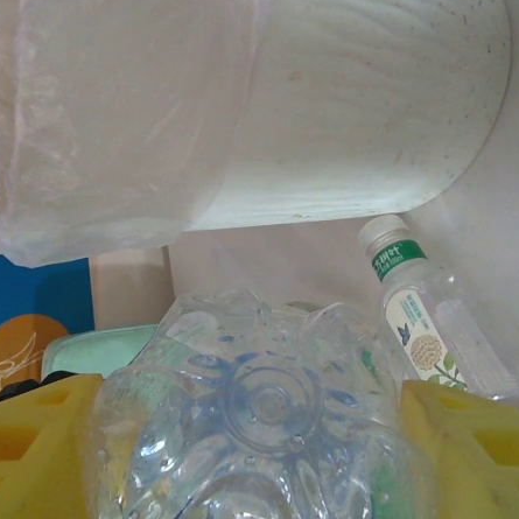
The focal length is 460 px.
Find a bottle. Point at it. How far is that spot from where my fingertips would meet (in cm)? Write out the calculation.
Where the fingertips would meet: at (257, 403), depth ≈ 9.4 cm
Bottle: at (448, 350), depth ≈ 28.6 cm
Ahead = object depth − fingertip depth = 28.6 − 9.4 = 19.2 cm
Right of the fingertips ≈ 12.2 cm
Down from the fingertips ≈ 3.6 cm
Distance = √(ahead² + right² + down²) = √(19.2² + 12.2² + 3.6²) = 23.0 cm
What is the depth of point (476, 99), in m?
0.294
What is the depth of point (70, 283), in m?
0.807
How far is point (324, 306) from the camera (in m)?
0.470
